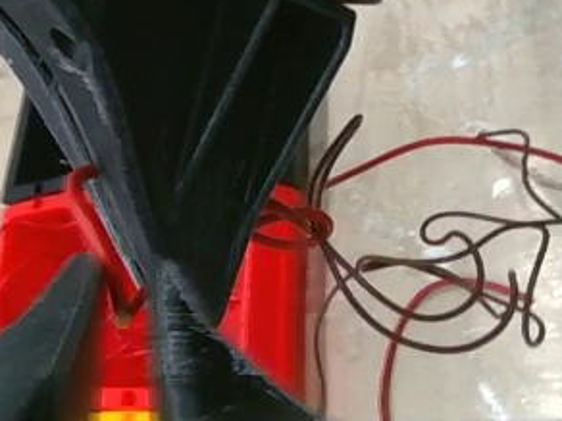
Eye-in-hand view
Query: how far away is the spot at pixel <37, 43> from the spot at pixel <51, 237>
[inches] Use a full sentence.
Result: The real-world distance between the spot at pixel <51, 237> and the spot at pixel <37, 43> is approximately 12.9 in.
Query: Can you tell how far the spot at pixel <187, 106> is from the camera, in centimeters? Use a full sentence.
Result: Relative to the camera, the spot at pixel <187, 106> sits at a depth of 15.4 cm.
